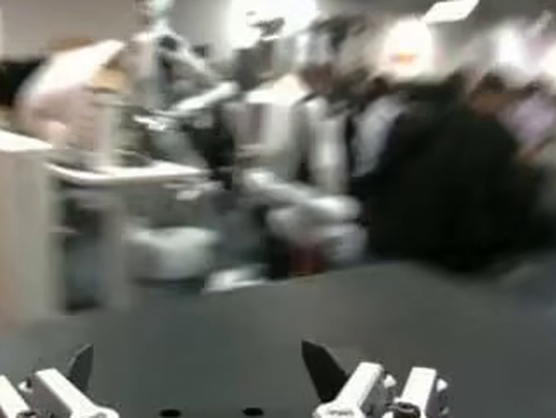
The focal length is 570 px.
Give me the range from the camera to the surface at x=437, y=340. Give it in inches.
It's 22.9 in away.
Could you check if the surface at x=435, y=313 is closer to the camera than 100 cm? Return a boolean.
true
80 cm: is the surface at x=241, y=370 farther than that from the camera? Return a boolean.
false
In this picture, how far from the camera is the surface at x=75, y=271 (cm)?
296.9 cm from the camera.
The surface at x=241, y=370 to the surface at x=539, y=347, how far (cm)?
They're about 30.0 cm apart.
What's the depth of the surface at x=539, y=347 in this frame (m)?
The surface at x=539, y=347 sits about 0.594 m away.
